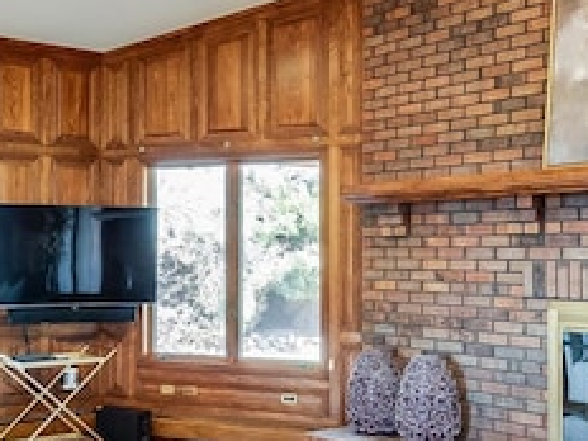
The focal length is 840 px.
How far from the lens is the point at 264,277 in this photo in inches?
221

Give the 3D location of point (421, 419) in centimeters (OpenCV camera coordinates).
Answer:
(66, 105, 442)

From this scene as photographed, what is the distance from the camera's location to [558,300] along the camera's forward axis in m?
4.20

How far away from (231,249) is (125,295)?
81cm

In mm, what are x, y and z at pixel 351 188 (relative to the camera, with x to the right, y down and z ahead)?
(308, -168, 4841)

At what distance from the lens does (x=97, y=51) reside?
6.15 m

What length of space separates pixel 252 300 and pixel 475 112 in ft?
6.35

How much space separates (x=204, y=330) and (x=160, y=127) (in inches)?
57.5

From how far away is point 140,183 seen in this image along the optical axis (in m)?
6.02

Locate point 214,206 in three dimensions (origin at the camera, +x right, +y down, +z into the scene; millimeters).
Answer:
(-565, -87, 5820)

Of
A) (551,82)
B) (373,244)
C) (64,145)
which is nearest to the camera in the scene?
(551,82)

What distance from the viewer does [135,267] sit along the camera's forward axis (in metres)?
5.77

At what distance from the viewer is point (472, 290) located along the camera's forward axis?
179 inches

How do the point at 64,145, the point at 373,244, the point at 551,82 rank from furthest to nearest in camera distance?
the point at 64,145
the point at 373,244
the point at 551,82

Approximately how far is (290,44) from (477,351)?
231cm

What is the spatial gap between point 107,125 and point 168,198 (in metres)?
0.74

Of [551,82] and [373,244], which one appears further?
[373,244]

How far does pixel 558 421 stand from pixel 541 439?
0.43 ft

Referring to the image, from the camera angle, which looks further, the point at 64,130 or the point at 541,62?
the point at 64,130

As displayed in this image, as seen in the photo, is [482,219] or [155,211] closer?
[482,219]

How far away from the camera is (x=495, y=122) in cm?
453

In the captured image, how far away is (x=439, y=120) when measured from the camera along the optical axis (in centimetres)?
478

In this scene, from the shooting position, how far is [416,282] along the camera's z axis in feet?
15.8
